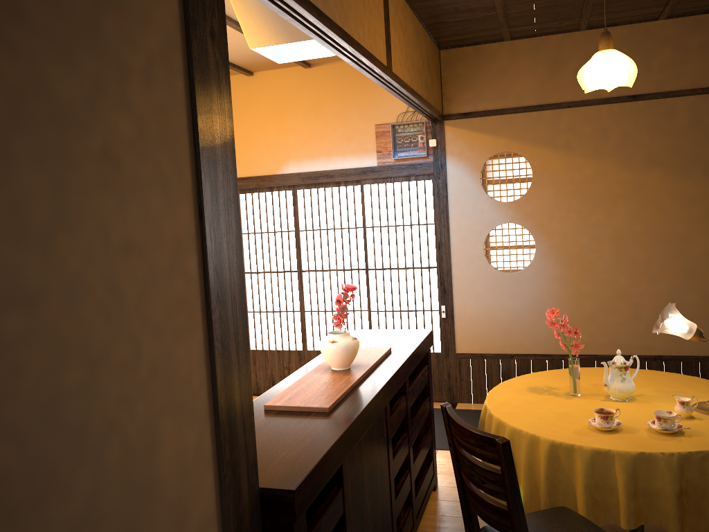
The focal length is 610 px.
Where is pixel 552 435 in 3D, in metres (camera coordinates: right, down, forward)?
(0.86, 0.81, 2.67)

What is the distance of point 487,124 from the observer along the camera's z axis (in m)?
5.12

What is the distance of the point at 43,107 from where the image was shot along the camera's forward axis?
1033 millimetres

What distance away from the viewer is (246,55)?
5.08 metres

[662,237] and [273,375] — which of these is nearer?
[662,237]

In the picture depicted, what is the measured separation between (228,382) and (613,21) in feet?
14.4

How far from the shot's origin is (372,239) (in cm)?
745

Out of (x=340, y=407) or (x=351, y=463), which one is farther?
(x=340, y=407)

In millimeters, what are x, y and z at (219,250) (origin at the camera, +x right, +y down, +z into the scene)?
(-339, 5, 1539)

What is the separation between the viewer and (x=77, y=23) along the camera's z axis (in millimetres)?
1118

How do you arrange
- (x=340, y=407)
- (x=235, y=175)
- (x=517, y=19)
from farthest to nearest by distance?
(x=517, y=19)
(x=340, y=407)
(x=235, y=175)

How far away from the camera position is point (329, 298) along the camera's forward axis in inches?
305

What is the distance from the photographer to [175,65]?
141 centimetres

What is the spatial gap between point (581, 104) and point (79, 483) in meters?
4.71

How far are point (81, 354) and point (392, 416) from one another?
1.92 meters

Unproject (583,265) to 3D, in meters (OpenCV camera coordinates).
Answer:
(1.86, 0.14, 4.98)

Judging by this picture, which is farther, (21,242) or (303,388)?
(303,388)

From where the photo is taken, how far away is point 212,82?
1.54m

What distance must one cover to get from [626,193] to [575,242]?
538 mm

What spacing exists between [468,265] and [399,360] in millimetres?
2379

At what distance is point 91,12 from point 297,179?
4.49 m

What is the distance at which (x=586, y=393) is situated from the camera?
3.21 metres

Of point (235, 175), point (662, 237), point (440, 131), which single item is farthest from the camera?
point (440, 131)
